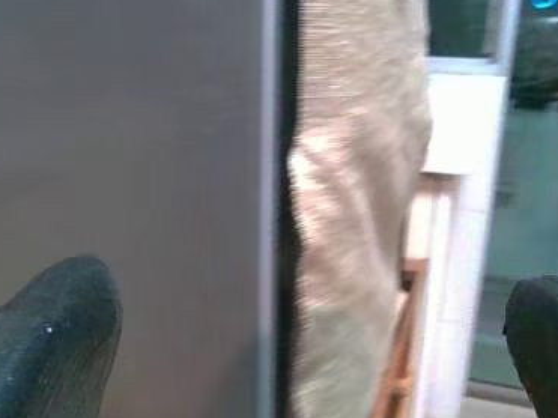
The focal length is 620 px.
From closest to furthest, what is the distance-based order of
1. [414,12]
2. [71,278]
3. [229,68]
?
[71,278]
[229,68]
[414,12]

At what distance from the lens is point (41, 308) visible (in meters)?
0.076

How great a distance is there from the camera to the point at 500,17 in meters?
1.265

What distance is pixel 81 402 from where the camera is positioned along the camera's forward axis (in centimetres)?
7.9

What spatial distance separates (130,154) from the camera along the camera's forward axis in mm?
347

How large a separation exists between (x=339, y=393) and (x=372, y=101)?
186 mm

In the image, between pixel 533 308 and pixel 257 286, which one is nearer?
pixel 533 308

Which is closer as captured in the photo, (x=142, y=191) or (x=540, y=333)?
(x=540, y=333)

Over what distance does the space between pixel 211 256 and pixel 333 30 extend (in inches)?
5.46

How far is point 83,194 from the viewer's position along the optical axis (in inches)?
14.51

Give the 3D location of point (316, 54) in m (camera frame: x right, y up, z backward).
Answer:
(0.018, 0.076, -0.308)

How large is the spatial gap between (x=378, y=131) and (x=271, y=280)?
0.117 metres

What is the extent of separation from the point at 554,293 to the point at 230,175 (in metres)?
0.250

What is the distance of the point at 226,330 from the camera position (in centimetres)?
36.2

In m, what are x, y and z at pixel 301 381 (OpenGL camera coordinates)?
(0.013, -0.101, -0.355)

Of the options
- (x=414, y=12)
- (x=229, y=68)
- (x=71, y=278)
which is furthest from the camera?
(x=414, y=12)

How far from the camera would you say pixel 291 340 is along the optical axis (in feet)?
1.157

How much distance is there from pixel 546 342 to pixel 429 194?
30.56 inches

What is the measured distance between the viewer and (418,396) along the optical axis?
0.918 m

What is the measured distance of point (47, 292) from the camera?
0.081m

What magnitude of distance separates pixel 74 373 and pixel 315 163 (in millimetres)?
251

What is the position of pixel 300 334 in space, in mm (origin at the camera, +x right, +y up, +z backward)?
(12, -71, -344)
